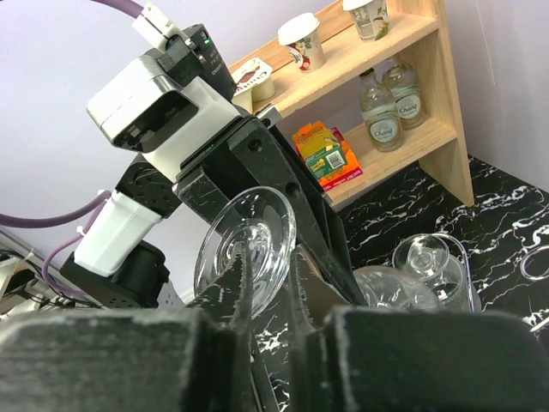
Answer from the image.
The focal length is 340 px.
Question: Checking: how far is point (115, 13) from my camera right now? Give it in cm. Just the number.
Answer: 61

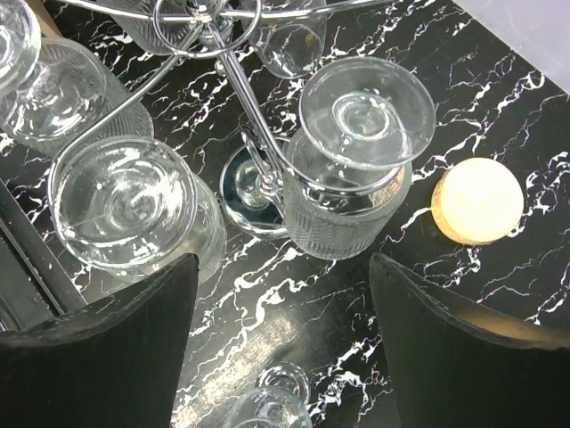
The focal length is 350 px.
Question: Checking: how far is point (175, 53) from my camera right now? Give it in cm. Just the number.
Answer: 18

